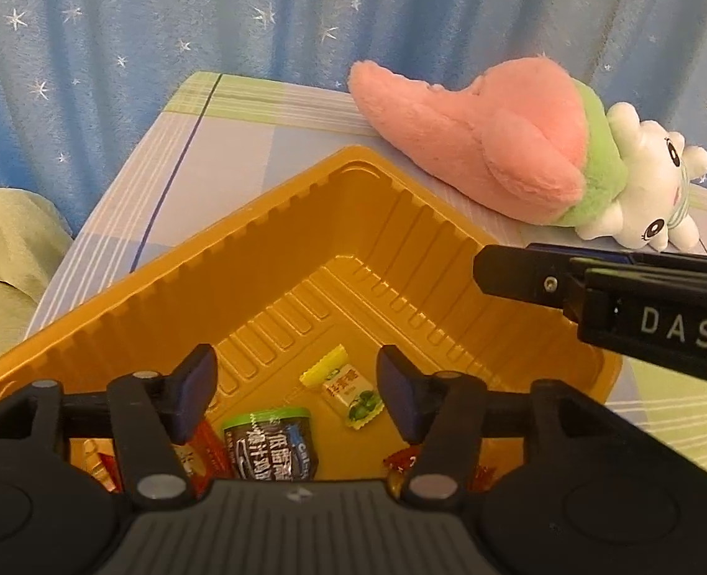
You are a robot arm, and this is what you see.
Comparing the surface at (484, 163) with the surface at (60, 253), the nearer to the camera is the surface at (484, 163).
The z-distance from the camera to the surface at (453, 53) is 22.0 in.
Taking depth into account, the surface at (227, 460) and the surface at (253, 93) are 14.9 in apart.
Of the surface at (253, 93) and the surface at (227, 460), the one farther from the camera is the surface at (253, 93).
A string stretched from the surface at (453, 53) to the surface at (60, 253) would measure 25.2 in.
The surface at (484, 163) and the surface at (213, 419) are 10.2 in apart.
